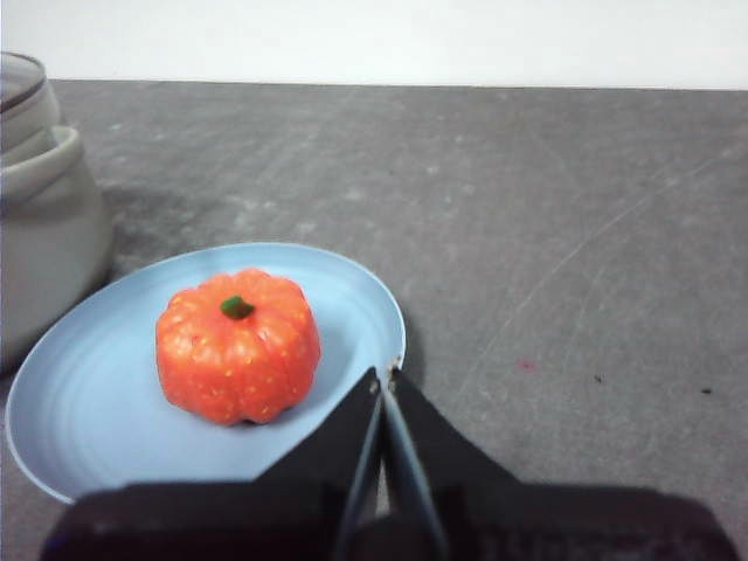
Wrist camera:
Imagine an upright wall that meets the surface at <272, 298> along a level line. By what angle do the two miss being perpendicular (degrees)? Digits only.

7

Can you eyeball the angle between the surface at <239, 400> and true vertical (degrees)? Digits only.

1

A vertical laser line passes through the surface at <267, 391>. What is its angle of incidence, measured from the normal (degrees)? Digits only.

87

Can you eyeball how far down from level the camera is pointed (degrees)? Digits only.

36

